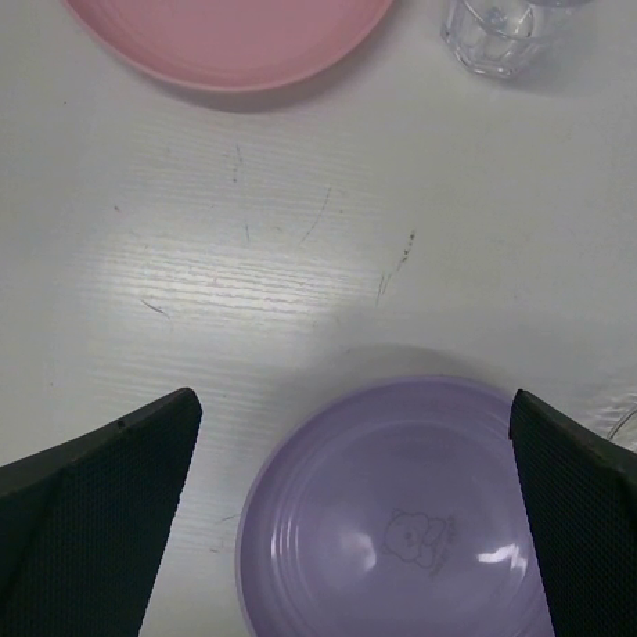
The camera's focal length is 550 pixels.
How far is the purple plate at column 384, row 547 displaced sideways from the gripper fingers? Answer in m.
0.012 m to the right.
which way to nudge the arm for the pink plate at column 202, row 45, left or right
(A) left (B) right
(A)
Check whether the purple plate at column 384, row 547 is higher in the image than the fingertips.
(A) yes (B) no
(B)
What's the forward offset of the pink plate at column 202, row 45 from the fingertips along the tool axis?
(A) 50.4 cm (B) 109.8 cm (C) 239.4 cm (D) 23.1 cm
(D)
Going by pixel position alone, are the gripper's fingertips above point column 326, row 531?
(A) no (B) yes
(B)
